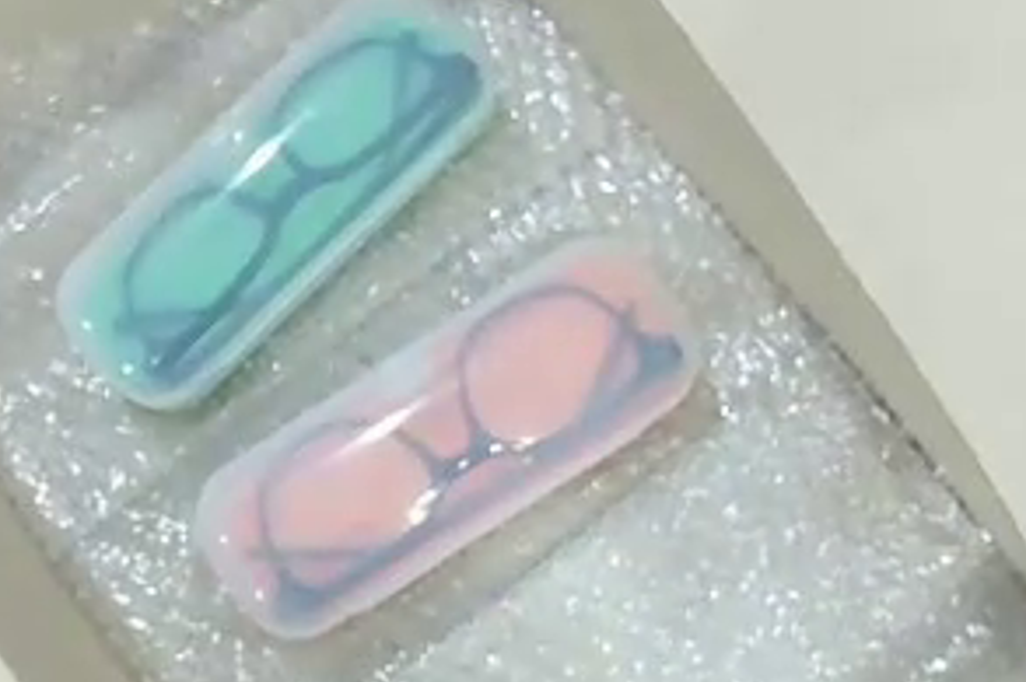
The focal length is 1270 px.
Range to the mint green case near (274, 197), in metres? 0.430 m
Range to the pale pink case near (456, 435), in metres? 0.413 m
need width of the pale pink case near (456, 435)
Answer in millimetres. 66 mm
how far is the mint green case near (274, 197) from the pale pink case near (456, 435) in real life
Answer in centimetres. 10.4 cm
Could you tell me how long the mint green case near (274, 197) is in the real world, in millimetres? 175 mm
